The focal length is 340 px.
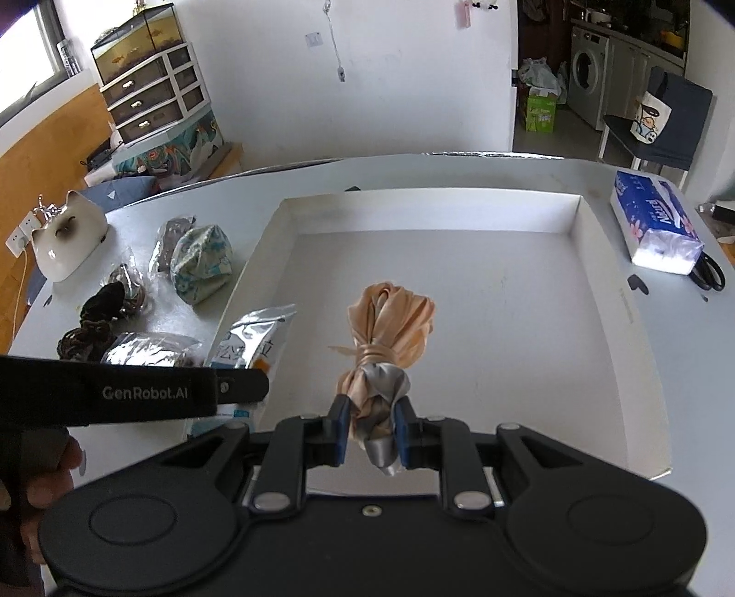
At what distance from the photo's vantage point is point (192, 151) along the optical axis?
1.024m

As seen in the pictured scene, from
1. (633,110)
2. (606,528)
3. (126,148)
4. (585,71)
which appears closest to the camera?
(606,528)

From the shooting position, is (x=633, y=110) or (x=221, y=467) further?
(x=633, y=110)

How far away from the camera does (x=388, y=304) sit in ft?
0.553

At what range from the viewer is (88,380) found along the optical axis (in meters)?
0.076

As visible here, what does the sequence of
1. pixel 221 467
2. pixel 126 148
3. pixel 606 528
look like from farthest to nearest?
1. pixel 126 148
2. pixel 221 467
3. pixel 606 528

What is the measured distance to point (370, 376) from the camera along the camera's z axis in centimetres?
14.2

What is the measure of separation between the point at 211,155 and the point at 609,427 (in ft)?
4.801

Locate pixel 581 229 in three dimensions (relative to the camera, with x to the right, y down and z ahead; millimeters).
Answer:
(211, -92, 297)

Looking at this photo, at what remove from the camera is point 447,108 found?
1071 millimetres

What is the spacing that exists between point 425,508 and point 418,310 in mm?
123

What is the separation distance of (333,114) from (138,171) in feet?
2.579

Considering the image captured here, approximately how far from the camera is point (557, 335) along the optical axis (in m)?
0.260

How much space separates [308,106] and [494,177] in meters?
1.028

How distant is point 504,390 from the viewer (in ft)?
0.791

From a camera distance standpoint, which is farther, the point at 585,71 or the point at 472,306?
the point at 585,71

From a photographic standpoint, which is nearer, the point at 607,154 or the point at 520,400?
the point at 520,400

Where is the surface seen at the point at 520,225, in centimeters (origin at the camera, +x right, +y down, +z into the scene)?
(15.4, -10.0, 33.1)

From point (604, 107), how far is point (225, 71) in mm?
2524

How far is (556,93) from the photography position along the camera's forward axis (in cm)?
172.8

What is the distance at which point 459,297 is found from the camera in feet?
0.972

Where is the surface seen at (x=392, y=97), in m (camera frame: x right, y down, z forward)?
(0.062, -0.807, 1.058)

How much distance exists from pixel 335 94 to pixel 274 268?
106.7 centimetres
